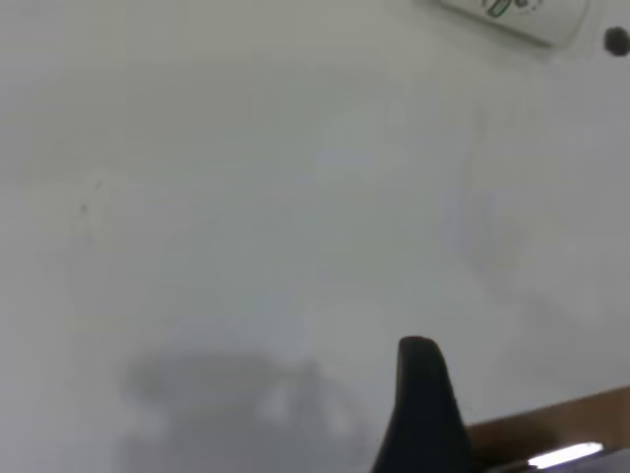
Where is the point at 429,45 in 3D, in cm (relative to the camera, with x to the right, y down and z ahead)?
(8.7, -15.9, 48.8)

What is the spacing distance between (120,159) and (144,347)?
140 millimetres

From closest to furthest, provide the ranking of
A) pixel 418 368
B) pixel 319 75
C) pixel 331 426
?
pixel 418 368, pixel 331 426, pixel 319 75

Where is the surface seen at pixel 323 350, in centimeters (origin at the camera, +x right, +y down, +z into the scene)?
(0.1, 7.8, 44.0)

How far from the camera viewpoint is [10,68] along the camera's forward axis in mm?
455

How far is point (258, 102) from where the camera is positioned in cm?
46.8

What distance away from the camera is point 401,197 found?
46.4 centimetres

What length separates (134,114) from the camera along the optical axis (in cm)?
45.8

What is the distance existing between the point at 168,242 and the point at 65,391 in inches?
4.86

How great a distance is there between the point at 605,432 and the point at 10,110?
0.499 metres

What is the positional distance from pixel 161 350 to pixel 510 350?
0.255 meters

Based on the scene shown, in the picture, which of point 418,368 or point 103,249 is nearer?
point 418,368

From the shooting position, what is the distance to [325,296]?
447 mm

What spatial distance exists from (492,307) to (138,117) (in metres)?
0.303

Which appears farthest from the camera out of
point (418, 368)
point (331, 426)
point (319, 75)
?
point (319, 75)

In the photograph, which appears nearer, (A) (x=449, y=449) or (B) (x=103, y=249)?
(A) (x=449, y=449)

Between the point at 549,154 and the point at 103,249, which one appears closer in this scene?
the point at 103,249

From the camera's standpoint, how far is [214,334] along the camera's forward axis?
17.12 inches

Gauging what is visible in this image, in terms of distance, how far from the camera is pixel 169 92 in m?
0.463

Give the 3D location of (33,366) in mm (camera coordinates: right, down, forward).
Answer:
(-199, 85, 421)

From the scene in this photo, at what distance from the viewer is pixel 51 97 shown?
454 mm

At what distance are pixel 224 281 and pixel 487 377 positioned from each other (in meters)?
0.206

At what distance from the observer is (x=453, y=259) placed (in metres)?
0.460
